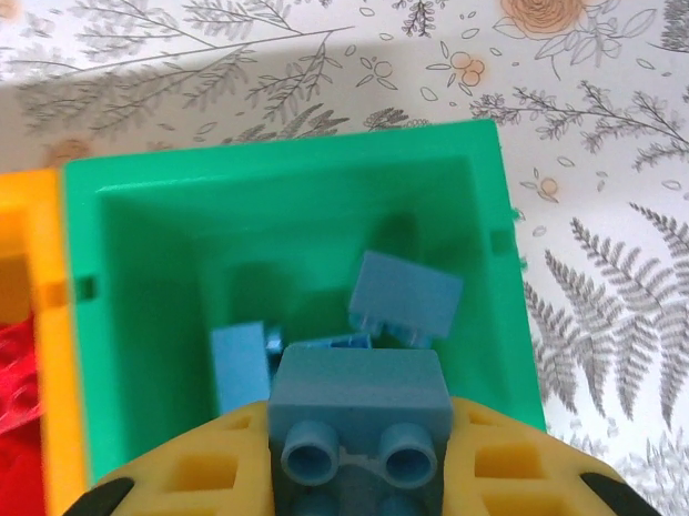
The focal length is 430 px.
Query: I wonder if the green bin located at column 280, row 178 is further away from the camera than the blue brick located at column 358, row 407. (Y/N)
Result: Y
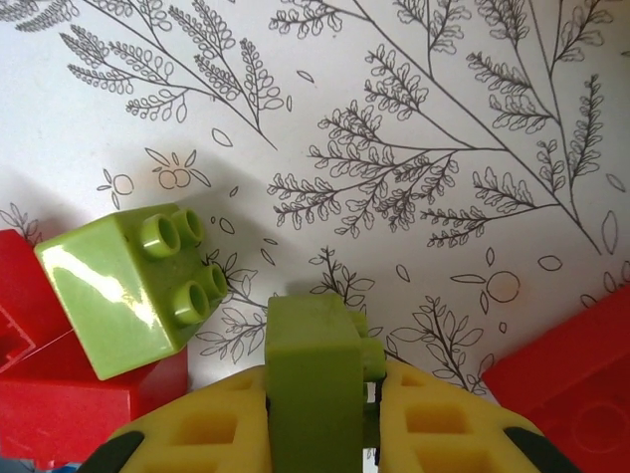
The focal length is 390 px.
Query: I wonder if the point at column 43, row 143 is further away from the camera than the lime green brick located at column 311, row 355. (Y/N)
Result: Y
